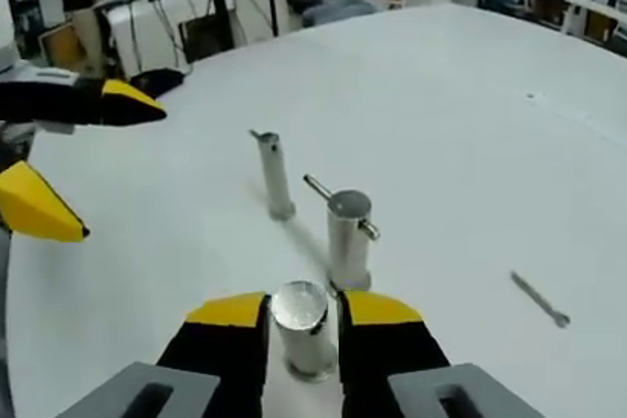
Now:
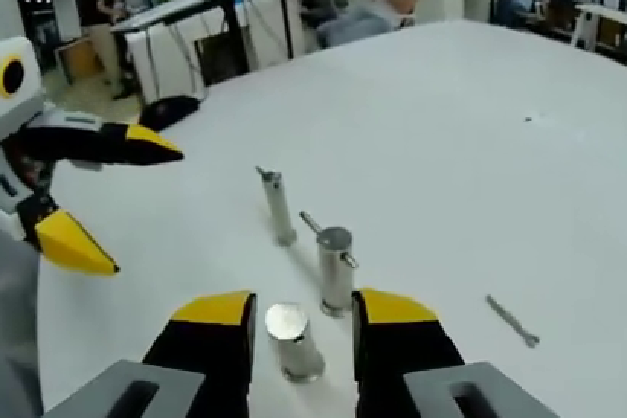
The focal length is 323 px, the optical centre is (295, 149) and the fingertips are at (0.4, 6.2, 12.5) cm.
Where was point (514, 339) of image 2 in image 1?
[543, 319]
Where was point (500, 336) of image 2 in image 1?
[526, 316]
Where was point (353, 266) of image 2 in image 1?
[373, 236]
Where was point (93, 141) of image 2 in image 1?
[67, 97]
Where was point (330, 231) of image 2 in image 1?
[342, 194]
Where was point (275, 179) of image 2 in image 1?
[273, 140]
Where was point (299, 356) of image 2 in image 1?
[313, 350]
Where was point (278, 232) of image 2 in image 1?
[273, 206]
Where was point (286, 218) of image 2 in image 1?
[283, 189]
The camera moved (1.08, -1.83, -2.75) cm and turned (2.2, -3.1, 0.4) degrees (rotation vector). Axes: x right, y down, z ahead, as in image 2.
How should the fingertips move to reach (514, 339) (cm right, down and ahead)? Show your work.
Match in image 1: (543, 319)
Lens distortion: too large to triangulate
Depth ≈ 14.0 cm
Right of the camera ≈ 13.8 cm
Down from the camera ≈ 11.9 cm
Offset = (right, down, depth) - fingertips = (13.8, 11.9, 14.0) - (0.4, 6.2, 12.5) = (13.4, 5.7, 1.5) cm
Would closing now pinch that exact spot? no
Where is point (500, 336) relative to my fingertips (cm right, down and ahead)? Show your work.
Match in image 1: (526, 316)
Lens distortion: too large to triangulate
Depth ≈ 14.6 cm
Right of the camera ≈ 12.9 cm
Down from the camera ≈ 11.8 cm
Offset = (right, down, depth) - fingertips = (12.9, 11.8, 14.6) - (0.4, 6.2, 12.5) = (12.5, 5.6, 2.1) cm
Would closing now pinch that exact spot? no
